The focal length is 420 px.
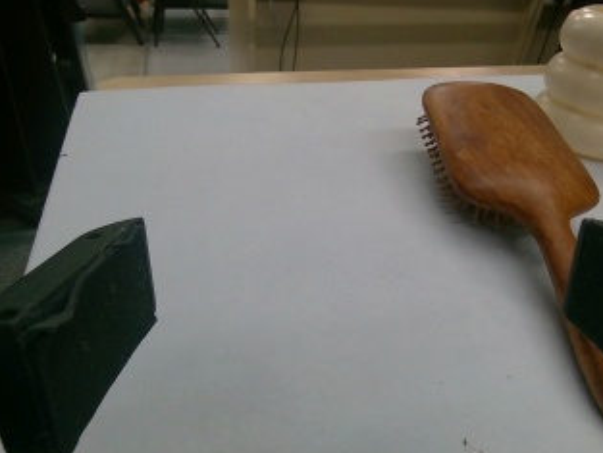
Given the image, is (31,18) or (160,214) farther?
(31,18)

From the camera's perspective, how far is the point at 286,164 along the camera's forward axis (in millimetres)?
289

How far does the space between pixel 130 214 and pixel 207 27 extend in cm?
340.6

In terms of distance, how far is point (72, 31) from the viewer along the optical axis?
1.268m

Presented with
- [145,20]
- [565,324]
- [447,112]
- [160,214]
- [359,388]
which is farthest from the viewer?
[145,20]

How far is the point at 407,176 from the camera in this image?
285 millimetres

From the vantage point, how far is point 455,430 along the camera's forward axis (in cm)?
14.4

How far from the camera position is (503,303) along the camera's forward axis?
0.194m

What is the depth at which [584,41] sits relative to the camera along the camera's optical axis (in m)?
0.296

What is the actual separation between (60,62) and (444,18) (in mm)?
1342

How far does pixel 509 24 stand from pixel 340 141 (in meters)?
1.670

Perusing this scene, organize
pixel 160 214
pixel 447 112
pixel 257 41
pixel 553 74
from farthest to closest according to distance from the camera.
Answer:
pixel 257 41
pixel 553 74
pixel 447 112
pixel 160 214

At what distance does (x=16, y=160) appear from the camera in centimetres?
119.9

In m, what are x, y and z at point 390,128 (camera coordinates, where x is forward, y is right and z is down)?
(0.348, 0.075, -0.083)

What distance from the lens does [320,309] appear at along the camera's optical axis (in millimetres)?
186

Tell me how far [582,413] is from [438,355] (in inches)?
2.13

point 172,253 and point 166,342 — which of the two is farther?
point 172,253

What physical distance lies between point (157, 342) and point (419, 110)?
0.312 meters

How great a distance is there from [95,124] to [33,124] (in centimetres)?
108.6

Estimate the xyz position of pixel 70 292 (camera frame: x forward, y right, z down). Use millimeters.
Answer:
(65, -36, 10)

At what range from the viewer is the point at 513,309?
0.192m

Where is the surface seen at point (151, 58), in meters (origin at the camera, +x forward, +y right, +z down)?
(2.779, -0.995, -1.113)

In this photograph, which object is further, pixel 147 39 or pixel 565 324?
pixel 147 39
